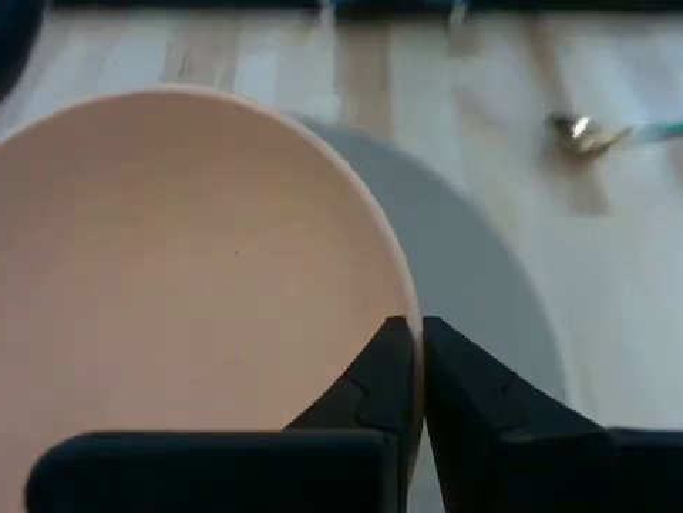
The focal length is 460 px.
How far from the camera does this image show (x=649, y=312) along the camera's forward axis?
0.237m

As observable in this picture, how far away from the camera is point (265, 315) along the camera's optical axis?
0.464ft

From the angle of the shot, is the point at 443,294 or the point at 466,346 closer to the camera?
the point at 466,346

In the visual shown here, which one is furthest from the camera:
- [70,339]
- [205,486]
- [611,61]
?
[611,61]

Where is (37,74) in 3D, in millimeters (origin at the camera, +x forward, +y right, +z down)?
(365, -230, -138)

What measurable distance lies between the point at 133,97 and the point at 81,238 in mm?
49

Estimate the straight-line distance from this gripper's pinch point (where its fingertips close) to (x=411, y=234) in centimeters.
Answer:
16.7

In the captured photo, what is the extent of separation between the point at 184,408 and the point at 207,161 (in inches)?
2.94

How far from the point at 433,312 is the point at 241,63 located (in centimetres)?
25.1

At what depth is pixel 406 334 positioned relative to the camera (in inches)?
3.70

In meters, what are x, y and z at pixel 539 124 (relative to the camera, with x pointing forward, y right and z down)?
(0.316, 0.141, -0.093)

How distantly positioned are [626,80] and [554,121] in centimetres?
9.0

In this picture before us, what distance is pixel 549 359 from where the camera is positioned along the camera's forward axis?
0.740 feet

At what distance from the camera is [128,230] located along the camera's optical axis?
0.151 m

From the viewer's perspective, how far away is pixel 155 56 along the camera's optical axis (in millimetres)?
374

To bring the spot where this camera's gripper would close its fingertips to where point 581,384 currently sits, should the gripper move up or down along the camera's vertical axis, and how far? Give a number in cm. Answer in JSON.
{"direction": "down", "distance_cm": 4.3}

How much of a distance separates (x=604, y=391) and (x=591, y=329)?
0.107ft

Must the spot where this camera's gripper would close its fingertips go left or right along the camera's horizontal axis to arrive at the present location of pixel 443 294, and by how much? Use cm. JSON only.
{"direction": "right", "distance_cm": 3.8}

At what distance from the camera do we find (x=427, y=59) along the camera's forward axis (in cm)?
36.0

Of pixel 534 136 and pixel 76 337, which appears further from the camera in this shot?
pixel 534 136

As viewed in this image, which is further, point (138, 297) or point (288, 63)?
point (288, 63)

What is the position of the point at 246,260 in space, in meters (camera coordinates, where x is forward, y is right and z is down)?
(0.144, -0.029, 0.001)

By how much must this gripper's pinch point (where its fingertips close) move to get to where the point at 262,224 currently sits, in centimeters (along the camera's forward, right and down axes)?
(3.1, -4.1, -3.0)

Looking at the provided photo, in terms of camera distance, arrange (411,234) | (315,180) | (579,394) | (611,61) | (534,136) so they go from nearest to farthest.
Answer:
(315,180) → (579,394) → (411,234) → (534,136) → (611,61)

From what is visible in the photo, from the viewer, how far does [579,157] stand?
299mm

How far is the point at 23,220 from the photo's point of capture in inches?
5.72

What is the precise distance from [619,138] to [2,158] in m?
0.340
